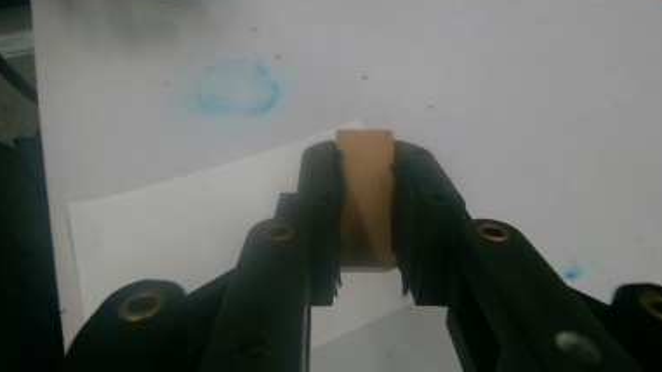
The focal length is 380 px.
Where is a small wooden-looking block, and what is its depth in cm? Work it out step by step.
Location: (365, 145)
Opposite edges: (365, 130), (367, 266)
Apparent size = sqrt((367 - 365)^2 + (266 - 130)^2) = 136 px
Real size ≈ 3.4 cm
Depth = focal length * real size / apparent size = 380 * 3.4 / 136 = 9.5 cm
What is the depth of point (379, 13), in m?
0.279
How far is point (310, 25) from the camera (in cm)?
26.4
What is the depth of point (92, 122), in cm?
20.4
